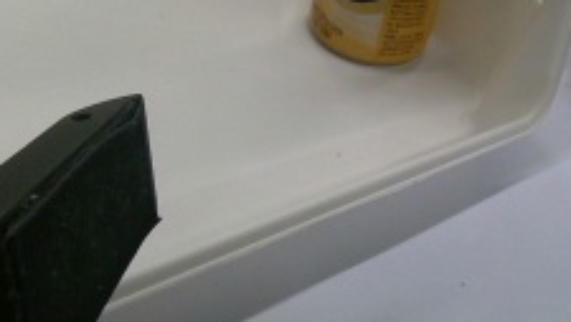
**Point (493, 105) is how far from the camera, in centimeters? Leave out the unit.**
22.8

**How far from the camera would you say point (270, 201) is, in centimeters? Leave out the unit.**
19.4

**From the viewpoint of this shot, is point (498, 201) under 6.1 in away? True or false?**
false

